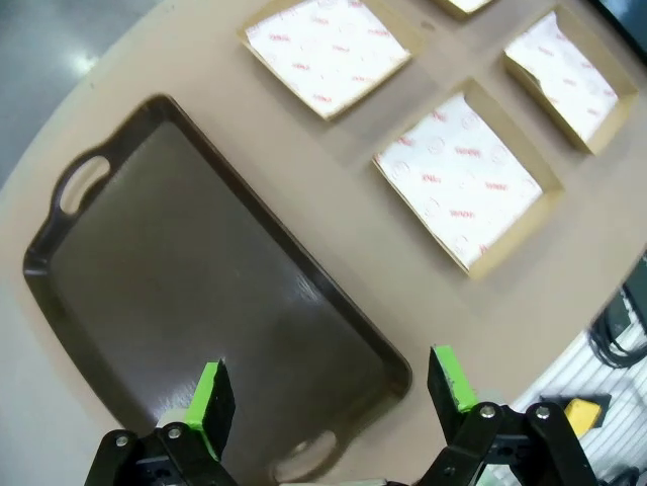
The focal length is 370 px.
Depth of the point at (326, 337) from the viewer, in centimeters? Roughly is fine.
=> approximately 33 cm
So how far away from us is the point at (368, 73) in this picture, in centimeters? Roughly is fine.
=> approximately 33 cm
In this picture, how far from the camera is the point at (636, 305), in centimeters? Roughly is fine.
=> approximately 44 cm
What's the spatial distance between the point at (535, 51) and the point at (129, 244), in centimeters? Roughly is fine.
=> approximately 49 cm
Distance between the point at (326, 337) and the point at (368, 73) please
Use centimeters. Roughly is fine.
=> approximately 26 cm
